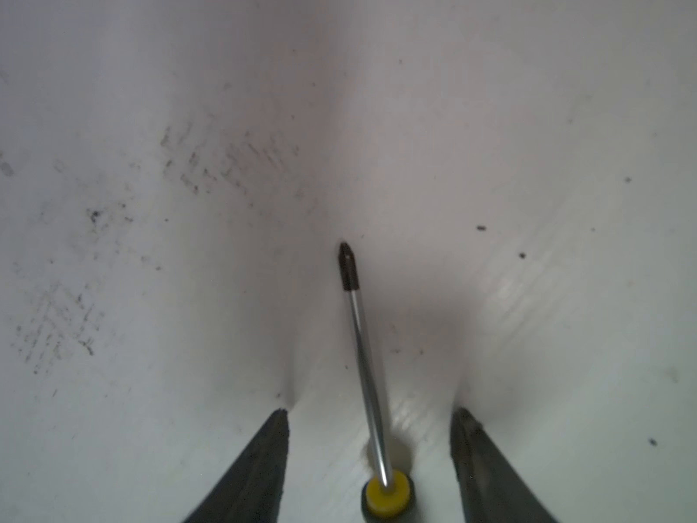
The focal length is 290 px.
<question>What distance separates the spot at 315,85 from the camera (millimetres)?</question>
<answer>Roughly 78 mm</answer>
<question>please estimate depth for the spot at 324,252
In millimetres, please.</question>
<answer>Roughly 88 mm</answer>
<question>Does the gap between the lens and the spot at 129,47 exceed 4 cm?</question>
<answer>Yep</answer>
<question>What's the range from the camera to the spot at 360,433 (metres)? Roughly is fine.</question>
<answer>Roughly 0.10 m</answer>
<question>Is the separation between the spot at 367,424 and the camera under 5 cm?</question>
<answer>Nope</answer>
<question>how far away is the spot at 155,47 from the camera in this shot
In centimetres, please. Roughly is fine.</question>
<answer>Roughly 8 cm</answer>
